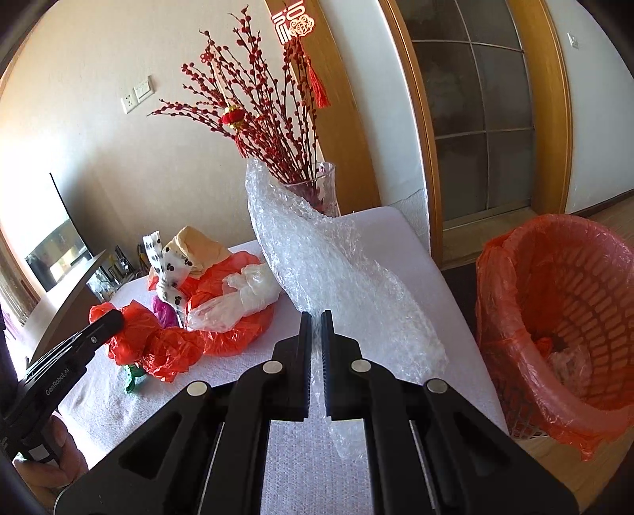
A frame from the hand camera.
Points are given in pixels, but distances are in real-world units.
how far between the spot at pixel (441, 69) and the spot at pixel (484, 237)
about 36.9 inches
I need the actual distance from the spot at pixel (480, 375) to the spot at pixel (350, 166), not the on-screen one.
about 31.2 inches
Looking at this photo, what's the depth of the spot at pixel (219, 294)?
about 10.1 inches
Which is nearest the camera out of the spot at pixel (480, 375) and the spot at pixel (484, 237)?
the spot at pixel (480, 375)
